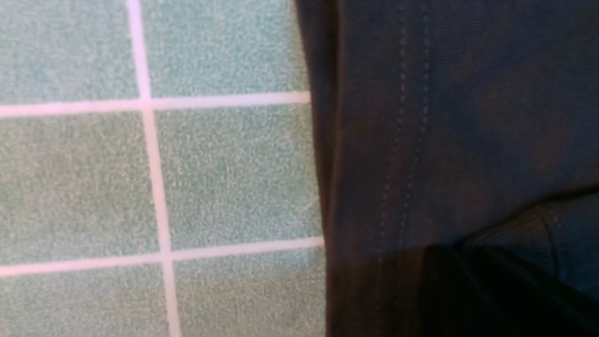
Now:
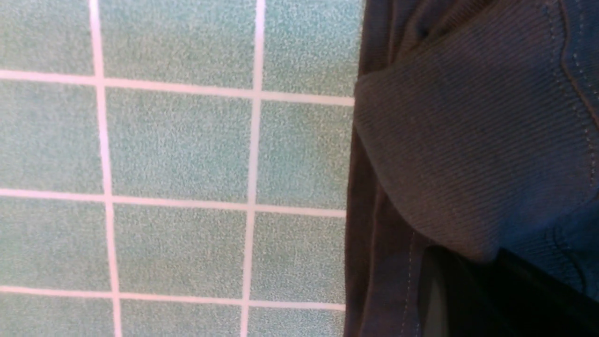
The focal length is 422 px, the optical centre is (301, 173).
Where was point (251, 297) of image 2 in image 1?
[155, 100]
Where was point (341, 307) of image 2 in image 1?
[302, 103]
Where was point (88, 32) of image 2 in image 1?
out of view
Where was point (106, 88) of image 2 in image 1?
out of view
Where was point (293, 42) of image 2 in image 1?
out of view
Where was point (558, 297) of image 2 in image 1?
on the gripper
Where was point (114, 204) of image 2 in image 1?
out of view
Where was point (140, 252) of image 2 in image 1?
out of view
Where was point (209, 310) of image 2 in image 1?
[90, 131]
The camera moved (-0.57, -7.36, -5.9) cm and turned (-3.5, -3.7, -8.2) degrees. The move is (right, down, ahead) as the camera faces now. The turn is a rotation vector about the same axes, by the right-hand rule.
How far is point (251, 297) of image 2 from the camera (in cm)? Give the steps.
Same point in image 1: (155, 100)
Lens distortion: small
Corrected for the turn = (155, 100) rotated by (3.5, 3.7, 8.2) degrees = (197, 57)
Shift in y = 57 − 297 = -240 px
Pixels from centre = 57 − 173 = -116 px
Depth = (focal length × move down − pixels from centre × move ahead) / shift = (422 × (-7.36) − (-116) × (-5.9)) / (-240) = (-3105.92 − 684.4) / (-240) = -3790.32 / (-240) = 15.8 cm
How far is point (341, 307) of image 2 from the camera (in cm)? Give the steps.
Same point in image 1: (302, 103)
Lens distortion: small
Corrected for the turn = (302, 103) rotated by (3.5, 3.7, 8.2) degrees = (341, 79)
Shift in y = 79 − 307 = -228 px
Pixels from centre = 79 − 173 = -94 px
Depth = (focal length × move down − pixels from centre × move ahead) / shift = (422 × (-7.36) − (-94) × (-5.9)) / (-228) = (-3105.92 − 554.6) / (-228) = -3660.52 / (-228) = 16.1 cm
